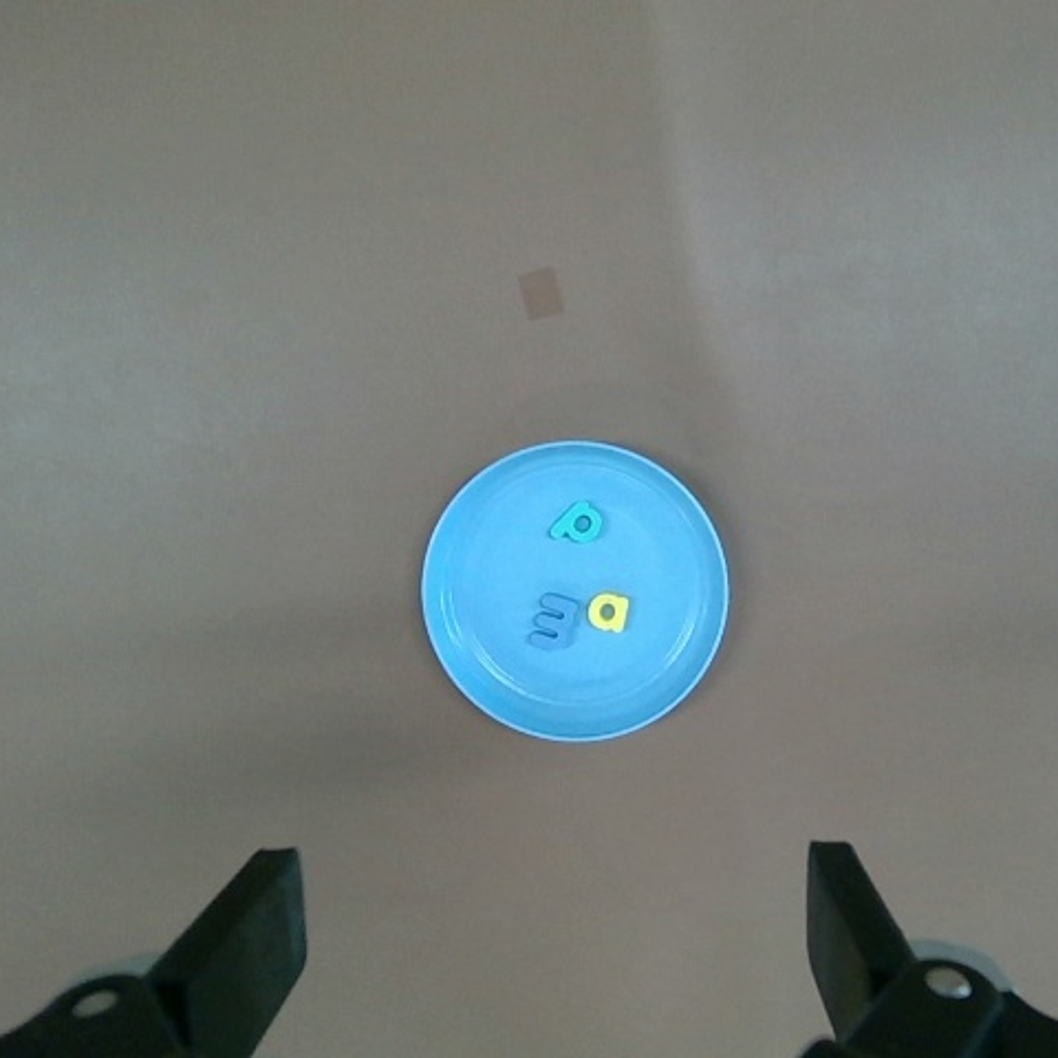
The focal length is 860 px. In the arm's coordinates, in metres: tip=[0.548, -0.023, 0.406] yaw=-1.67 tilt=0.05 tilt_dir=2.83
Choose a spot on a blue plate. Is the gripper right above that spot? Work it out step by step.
Blue plate: pixel (574, 589)
Where the gripper would land: (604, 546)
Offset right in the image ≈ -0.021 m
Offset up in the image ≈ -0.028 m
Image right, in the arm's axes = (cos(yaw), sin(yaw)) = (cos(-1.67), sin(-1.67)) = (-0.099, -0.995)
Image up, in the arm's axes = (-sin(yaw), cos(yaw)) = (0.995, -0.099)
Move = offset right * image right + offset up * image up = -0.021 * (-0.099, -0.995) + (-0.028) * (0.995, -0.099) = (-0.026, 0.024) m
Goal = tip + move = (0.548, -0.023) + (-0.026, 0.024) = (0.522, 0.001) m
Distance to move = sqrt((-0.026)^2 + 0.024^2) = 0.035 m
Lined up (within 0.02 m)? 0.035 >= 0.02, so no
